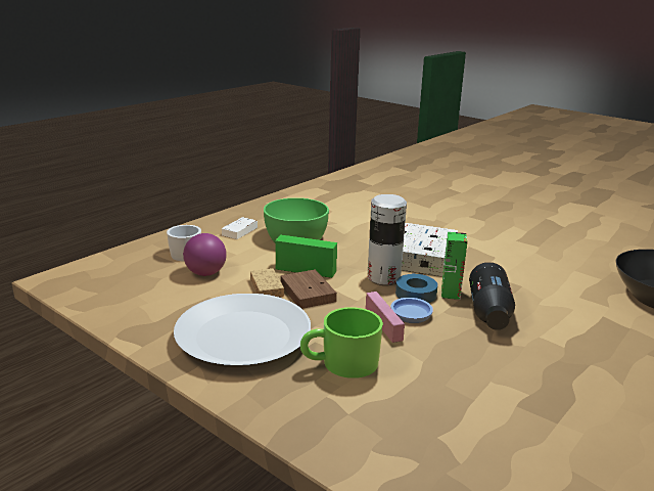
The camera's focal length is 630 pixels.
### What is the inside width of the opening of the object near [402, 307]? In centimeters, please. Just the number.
5

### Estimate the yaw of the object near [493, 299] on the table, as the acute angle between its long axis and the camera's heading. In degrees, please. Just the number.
7

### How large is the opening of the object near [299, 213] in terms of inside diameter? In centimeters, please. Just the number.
11

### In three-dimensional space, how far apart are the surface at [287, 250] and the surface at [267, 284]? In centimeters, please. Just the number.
8

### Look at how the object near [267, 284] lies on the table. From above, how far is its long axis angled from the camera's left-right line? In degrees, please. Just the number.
72

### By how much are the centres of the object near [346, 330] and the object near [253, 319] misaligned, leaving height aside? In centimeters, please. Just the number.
15

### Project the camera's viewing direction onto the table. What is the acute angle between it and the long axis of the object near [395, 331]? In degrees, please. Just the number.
20

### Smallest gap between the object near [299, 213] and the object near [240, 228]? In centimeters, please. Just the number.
4

